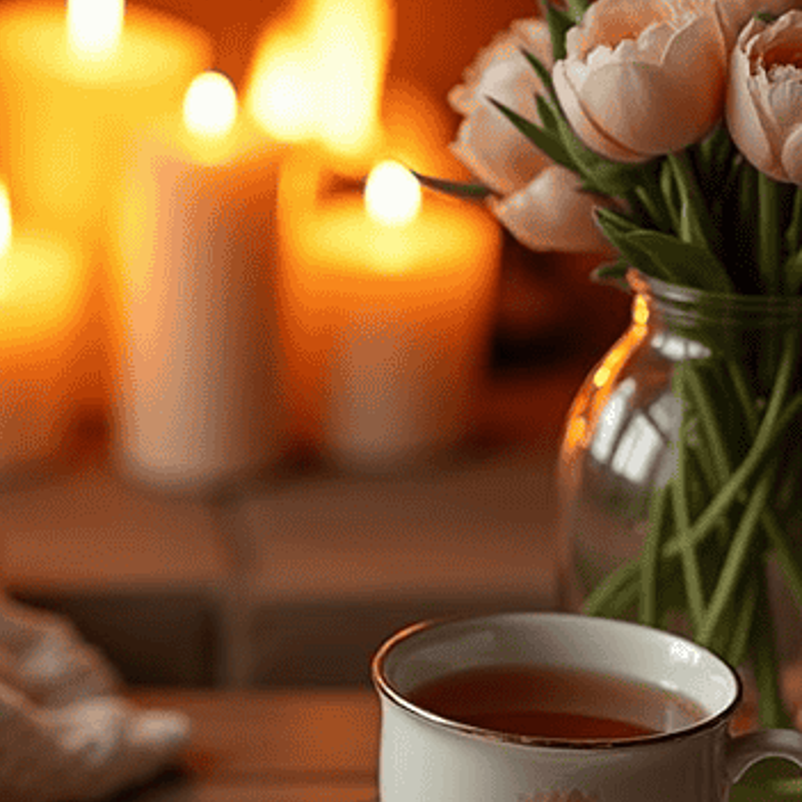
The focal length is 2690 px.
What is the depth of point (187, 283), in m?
1.55
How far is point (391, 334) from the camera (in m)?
1.60
